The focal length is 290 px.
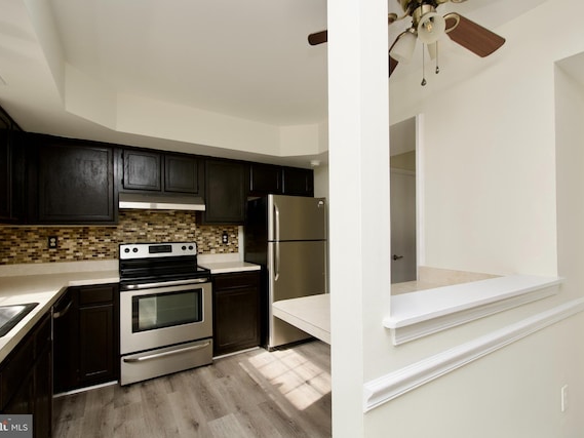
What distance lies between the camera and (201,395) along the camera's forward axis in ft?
7.35

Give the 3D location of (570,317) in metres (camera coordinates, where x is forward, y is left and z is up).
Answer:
(1.46, -1.39, -0.49)

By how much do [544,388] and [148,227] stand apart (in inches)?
127

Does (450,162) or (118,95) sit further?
(118,95)

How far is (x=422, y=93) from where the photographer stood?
2.09 m

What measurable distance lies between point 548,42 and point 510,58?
16 centimetres

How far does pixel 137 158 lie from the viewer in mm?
2778

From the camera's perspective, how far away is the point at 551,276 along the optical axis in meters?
1.38

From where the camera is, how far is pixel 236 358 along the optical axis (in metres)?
2.89

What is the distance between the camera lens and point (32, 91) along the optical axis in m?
1.71

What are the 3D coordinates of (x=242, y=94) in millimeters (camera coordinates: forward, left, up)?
(2496, 429, 1077)

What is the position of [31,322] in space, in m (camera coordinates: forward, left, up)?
(1.31, 1.19, -0.47)

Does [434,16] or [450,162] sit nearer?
[434,16]

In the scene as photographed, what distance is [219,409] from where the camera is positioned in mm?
2063

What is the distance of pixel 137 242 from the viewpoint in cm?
294

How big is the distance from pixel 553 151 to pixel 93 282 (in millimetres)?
3135

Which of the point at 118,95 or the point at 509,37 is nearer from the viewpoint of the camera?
the point at 509,37

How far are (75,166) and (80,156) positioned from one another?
0.34ft

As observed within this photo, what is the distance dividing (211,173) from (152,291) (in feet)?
4.44

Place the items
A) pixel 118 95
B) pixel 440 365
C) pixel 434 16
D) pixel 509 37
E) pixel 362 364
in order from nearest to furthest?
pixel 362 364 < pixel 440 365 < pixel 434 16 < pixel 509 37 < pixel 118 95

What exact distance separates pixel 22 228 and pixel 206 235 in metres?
1.63

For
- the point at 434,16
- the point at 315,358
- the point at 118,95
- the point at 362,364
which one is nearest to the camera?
the point at 362,364

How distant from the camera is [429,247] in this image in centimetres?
198
